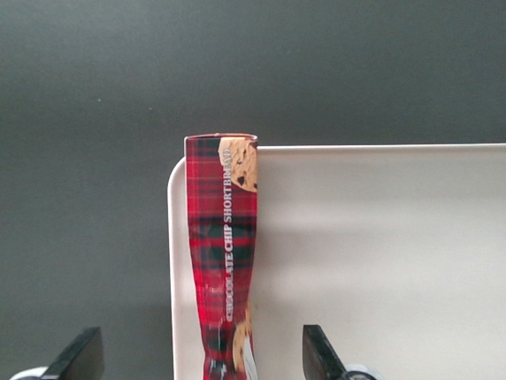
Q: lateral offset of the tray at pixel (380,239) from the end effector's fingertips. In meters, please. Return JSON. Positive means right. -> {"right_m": 0.134}
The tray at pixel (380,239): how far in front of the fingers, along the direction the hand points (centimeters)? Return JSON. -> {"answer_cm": 10.6}
